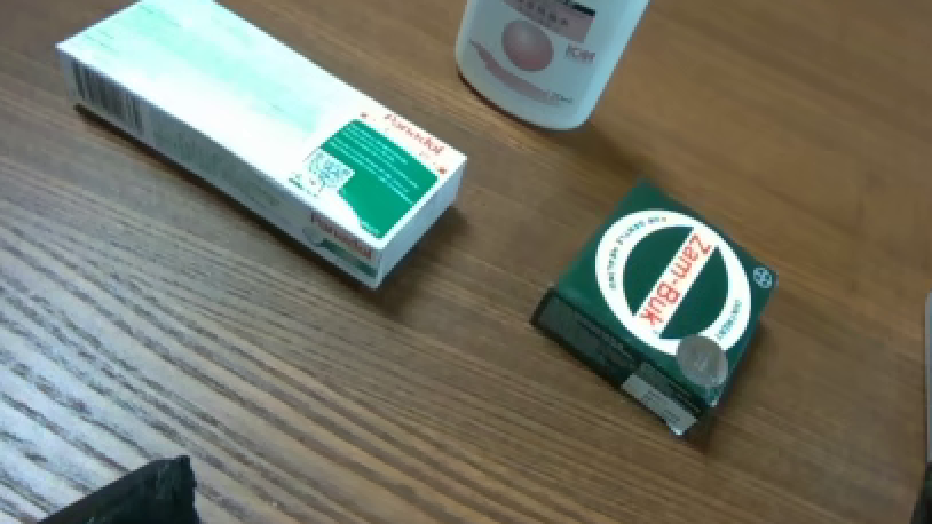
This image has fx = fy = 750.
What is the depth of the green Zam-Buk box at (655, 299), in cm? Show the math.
Actual size: about 6.1 cm
Endpoints: (587, 247), (738, 363)
Size in the image = sqrt((738 - 587)^2 + (363 - 247)^2) = 190 px
Distance from the camera = focal length * actual size / size in the image = 750 * 6.1 / 190 = 24.1 cm
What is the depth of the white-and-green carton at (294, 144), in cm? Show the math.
Actual size: about 12.2 cm
Endpoints: (100, 23), (428, 228)
Size in the image = sqrt((428 - 100)^2 + (228 - 23)^2) = 387 px
Distance from the camera = focal length * actual size / size in the image = 750 * 12.2 / 387 = 23.6 cm
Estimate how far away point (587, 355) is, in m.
0.244
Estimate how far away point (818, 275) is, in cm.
31.0
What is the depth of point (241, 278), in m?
0.226
